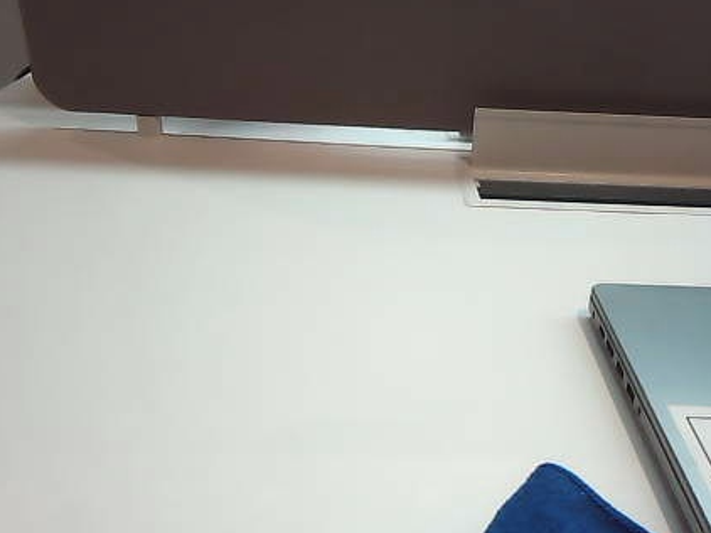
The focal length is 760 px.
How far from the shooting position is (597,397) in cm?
39.8

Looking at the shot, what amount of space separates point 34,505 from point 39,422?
0.190 feet

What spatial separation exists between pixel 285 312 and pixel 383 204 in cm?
19.4

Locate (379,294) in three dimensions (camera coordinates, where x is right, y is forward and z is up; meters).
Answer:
(0.016, 0.496, -0.018)

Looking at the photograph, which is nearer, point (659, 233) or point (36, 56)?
point (659, 233)

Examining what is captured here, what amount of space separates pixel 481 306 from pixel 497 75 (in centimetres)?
31.9

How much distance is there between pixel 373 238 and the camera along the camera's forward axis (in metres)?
0.575

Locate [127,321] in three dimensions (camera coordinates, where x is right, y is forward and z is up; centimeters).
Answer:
(-13.3, 45.7, -3.2)

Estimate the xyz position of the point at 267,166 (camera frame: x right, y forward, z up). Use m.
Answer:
(-0.080, 0.714, 0.091)

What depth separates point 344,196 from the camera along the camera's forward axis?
0.653 metres

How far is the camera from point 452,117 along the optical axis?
0.747 m

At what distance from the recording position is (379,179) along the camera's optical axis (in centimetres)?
69.2

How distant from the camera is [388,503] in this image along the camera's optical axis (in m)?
0.323

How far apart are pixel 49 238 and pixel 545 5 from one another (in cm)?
45.7

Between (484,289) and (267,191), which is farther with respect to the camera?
(267,191)

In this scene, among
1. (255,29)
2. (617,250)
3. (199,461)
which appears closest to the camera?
(199,461)

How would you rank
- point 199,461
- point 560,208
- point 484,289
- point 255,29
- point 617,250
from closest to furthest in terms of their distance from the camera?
point 199,461, point 484,289, point 617,250, point 560,208, point 255,29

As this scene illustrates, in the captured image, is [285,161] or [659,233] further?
[285,161]

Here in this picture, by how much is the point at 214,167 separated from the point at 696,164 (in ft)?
1.490

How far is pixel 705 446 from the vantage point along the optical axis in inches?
12.95

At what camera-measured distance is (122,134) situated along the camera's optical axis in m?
0.783

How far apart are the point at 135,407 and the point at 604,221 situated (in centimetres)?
40.7

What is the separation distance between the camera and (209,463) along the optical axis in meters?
0.346
